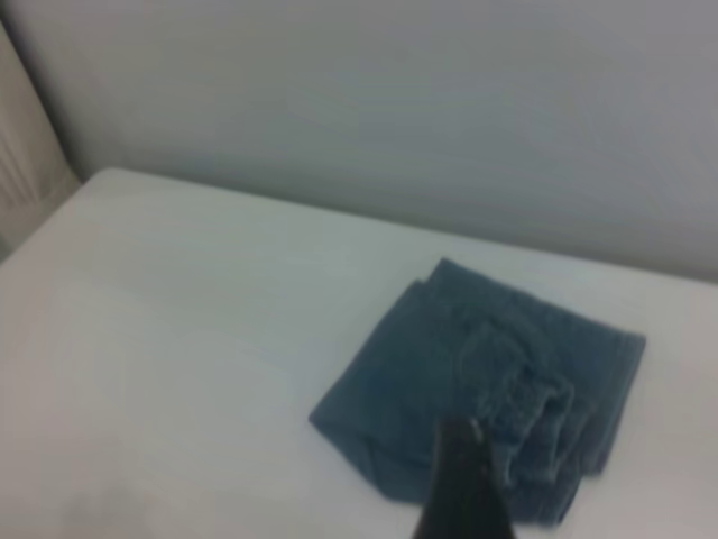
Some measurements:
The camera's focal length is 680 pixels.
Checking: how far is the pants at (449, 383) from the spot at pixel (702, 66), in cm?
It comes to 41.2 cm.
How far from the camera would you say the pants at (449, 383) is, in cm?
70.7 cm or so.
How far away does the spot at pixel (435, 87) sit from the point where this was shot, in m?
It's 0.831 m away.
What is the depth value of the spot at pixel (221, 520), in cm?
Maybe 68.2 cm.
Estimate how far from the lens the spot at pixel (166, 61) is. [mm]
It's 965 mm away.
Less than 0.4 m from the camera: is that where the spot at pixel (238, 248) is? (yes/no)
no
